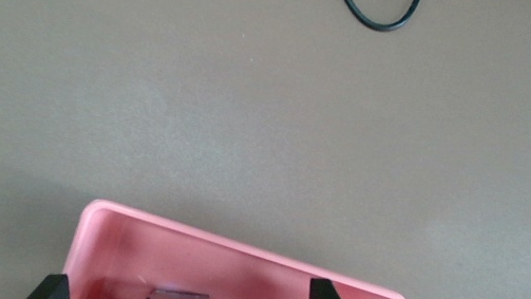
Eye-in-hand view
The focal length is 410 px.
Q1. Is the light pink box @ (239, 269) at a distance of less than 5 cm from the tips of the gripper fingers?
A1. no

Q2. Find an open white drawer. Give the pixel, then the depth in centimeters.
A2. I don't see the open white drawer anywhere in the frame.

